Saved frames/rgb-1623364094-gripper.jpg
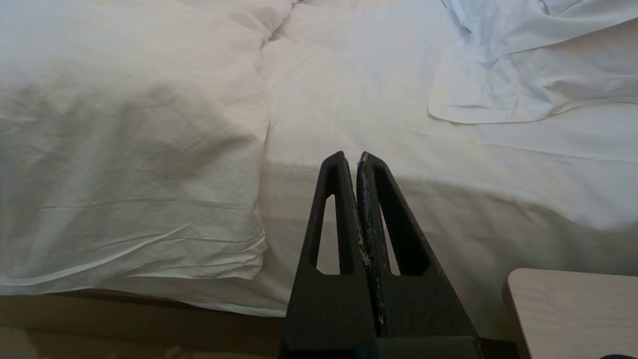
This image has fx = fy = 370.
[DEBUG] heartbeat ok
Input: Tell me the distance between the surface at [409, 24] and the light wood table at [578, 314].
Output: 57.4cm
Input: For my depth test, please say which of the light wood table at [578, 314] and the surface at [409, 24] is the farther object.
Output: the surface at [409, 24]
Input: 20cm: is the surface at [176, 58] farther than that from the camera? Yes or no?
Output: yes
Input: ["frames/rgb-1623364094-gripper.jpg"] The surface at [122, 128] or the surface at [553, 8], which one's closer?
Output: the surface at [122, 128]
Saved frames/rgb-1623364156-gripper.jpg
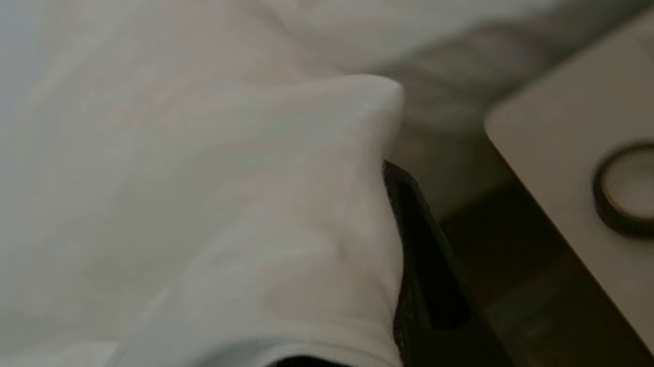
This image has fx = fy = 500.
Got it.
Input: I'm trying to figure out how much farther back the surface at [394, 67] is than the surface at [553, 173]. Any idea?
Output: 6.4cm
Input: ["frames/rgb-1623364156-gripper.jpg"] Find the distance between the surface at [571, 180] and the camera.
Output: 32.0cm
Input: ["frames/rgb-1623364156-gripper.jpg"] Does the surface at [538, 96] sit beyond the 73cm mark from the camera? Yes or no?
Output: no
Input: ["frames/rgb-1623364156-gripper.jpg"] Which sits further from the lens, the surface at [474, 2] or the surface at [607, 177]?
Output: the surface at [474, 2]
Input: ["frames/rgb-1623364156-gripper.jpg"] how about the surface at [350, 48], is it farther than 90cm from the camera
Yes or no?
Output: no
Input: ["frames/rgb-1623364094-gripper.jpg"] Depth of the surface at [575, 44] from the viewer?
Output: 39.4cm
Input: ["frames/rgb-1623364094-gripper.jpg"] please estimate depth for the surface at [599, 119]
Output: 38.2cm
